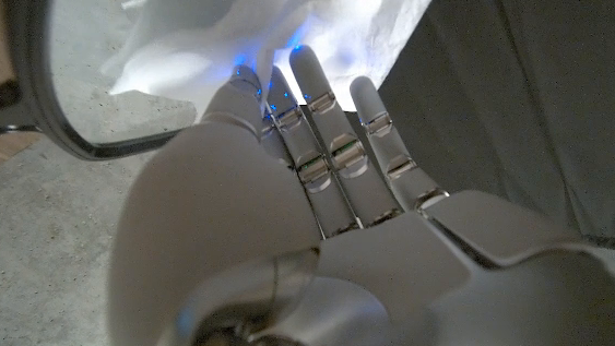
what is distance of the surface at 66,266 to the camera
Approximately 27.1 inches.
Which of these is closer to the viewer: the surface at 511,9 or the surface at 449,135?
The surface at 511,9.
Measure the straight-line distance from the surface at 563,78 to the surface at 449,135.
Approximately 7.3 inches.
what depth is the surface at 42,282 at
Approximately 25.9 inches.
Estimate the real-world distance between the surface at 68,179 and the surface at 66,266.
Approximately 8.8 inches.
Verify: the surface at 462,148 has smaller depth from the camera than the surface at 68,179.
Yes.
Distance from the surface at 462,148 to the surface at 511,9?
Approximately 9.8 inches.
